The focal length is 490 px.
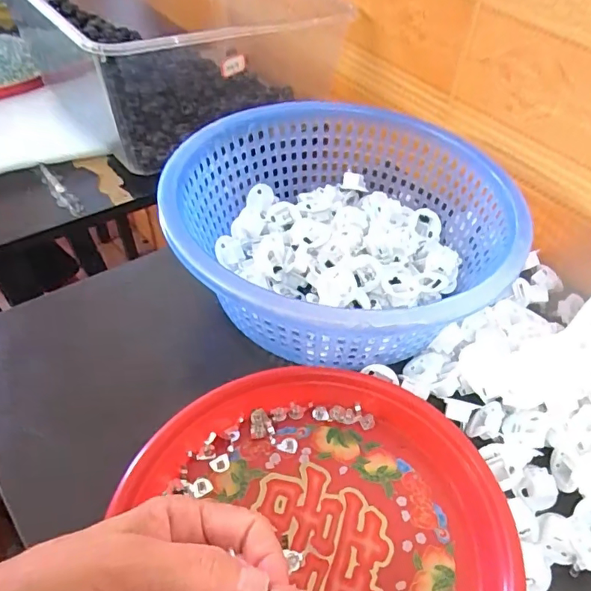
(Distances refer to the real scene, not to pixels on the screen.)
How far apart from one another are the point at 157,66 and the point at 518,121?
412 mm

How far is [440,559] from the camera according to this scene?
28.5 centimetres

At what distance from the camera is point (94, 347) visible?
1.312 ft

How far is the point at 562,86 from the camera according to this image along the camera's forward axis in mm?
433

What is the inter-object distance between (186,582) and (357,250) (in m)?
0.308

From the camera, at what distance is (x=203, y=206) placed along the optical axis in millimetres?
437

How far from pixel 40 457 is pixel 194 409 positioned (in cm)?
10.8

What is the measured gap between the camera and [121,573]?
7.17 inches

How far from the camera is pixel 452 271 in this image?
1.419 feet

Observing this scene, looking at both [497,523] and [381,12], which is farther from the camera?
[381,12]

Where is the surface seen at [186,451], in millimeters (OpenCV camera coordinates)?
(-74, 108, 330)

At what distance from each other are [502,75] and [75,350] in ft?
1.507

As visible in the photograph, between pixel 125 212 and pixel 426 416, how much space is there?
39.2 cm

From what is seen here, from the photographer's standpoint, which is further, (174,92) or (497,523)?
(174,92)

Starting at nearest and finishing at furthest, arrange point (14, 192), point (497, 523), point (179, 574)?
point (179, 574) → point (497, 523) → point (14, 192)

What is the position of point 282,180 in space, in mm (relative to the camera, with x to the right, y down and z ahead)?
(-11, -114, 510)

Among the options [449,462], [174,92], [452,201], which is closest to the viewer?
[449,462]

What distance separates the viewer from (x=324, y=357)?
0.363 meters

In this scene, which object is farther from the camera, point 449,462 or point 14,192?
point 14,192

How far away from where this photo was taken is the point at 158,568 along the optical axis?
0.184 m

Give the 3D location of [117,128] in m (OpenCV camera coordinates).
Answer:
(-0.190, -0.177, 0.566)

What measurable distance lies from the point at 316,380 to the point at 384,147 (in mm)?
260

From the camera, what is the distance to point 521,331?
397 mm
